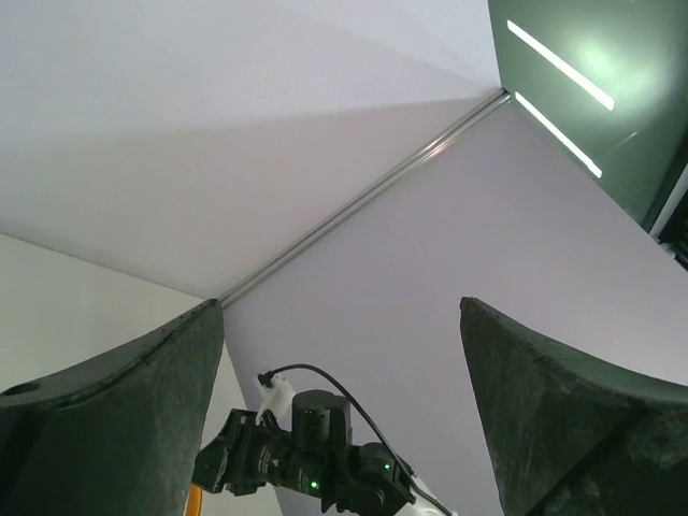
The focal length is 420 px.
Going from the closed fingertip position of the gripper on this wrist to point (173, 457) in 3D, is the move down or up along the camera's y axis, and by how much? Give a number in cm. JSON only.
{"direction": "down", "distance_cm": 3.2}

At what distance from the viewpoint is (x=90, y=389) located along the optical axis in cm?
7.5

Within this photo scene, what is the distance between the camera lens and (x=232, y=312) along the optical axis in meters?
1.179

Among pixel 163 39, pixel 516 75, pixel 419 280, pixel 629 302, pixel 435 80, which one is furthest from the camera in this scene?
pixel 516 75

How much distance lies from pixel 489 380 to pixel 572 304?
825mm

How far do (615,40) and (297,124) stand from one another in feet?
4.903

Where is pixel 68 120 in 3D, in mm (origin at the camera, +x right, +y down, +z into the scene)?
(-418, -207, 620)

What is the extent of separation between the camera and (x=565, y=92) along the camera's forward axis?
1879mm

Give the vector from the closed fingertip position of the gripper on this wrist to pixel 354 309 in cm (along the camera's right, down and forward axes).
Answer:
(1.9, 10.4, 87.9)

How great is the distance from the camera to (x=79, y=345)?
705mm

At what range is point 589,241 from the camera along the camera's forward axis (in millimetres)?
852

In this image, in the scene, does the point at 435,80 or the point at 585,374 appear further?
the point at 435,80

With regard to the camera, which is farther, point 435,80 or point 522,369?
point 435,80

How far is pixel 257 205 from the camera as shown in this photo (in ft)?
3.119

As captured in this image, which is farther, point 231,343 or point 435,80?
point 231,343

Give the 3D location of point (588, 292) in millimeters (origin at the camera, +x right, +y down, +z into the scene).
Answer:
(480, 68, 826)

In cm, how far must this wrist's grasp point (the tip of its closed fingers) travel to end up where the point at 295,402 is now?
38.3

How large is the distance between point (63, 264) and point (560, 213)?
39.62 inches

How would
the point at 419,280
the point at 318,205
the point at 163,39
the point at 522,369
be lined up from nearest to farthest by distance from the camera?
the point at 522,369 < the point at 163,39 < the point at 419,280 < the point at 318,205

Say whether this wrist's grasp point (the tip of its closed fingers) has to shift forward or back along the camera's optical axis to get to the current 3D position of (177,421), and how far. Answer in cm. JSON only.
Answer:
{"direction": "back", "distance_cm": 4.1}

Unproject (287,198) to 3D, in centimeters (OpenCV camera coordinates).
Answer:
(-13.9, -14.1, 97.5)

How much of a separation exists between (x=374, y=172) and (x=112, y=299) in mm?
651

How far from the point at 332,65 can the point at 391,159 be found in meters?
0.332

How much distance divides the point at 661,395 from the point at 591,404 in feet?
0.033

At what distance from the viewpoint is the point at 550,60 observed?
176.2 cm

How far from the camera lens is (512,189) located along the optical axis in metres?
0.949

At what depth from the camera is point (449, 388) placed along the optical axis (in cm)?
88.3
